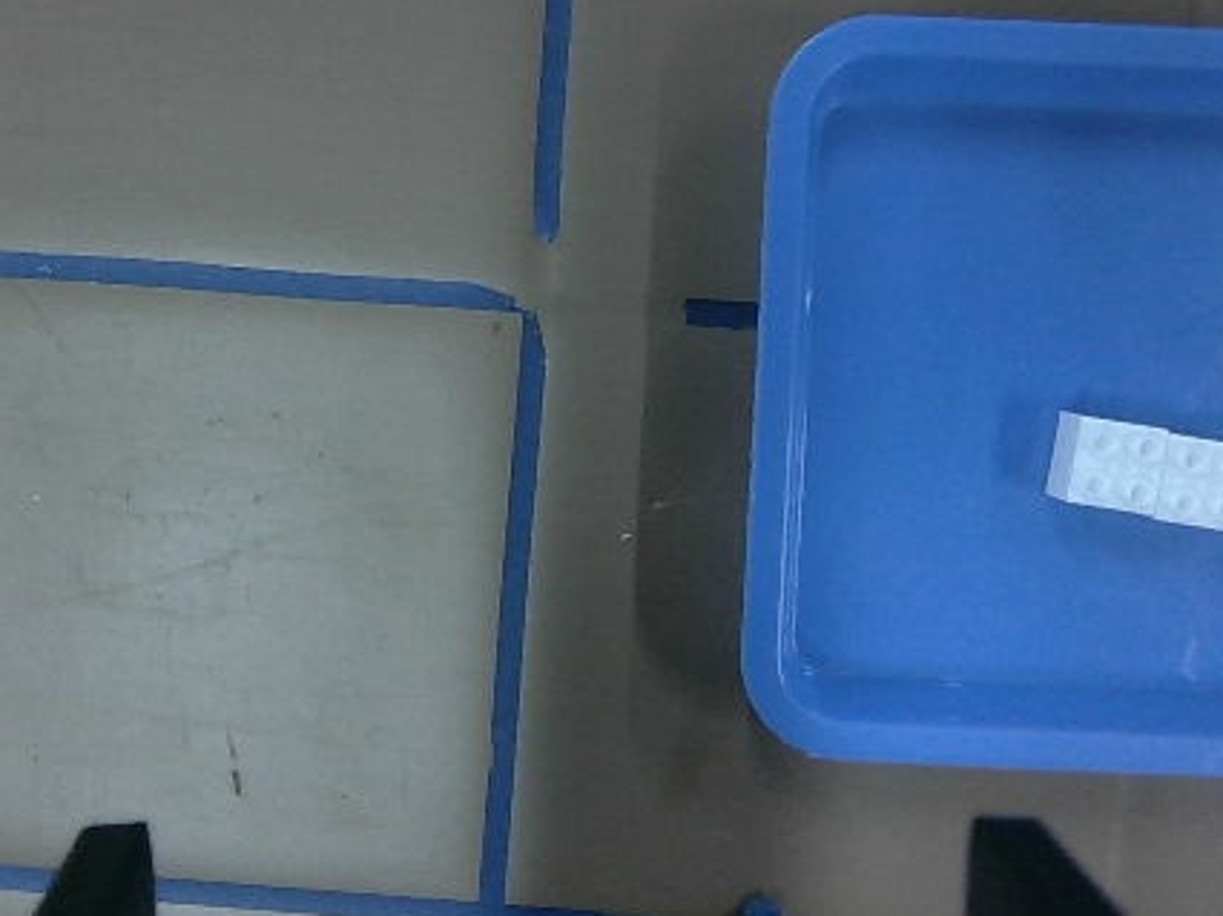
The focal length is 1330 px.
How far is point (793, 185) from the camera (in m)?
0.47
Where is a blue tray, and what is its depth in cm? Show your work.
Location: (1034, 222)
Endpoints: (1056, 768), (1083, 28)
Apparent size = sqrt((1083 - 1056)^2 + (768 - 28)^2) = 740 px
True size ≈ 26.3 cm
Distance = focal length * true size / apparent size = 1330 * 26.3 / 740 = 47.3 cm
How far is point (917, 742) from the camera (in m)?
0.48
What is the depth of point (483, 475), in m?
0.51
